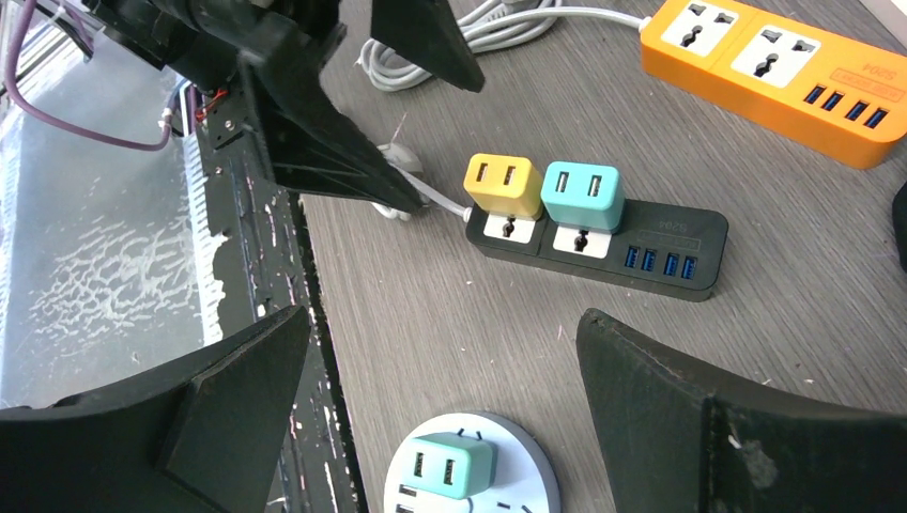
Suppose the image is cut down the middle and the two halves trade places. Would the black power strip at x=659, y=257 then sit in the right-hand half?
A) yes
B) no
B) no
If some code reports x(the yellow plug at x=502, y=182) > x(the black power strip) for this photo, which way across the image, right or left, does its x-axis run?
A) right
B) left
B) left
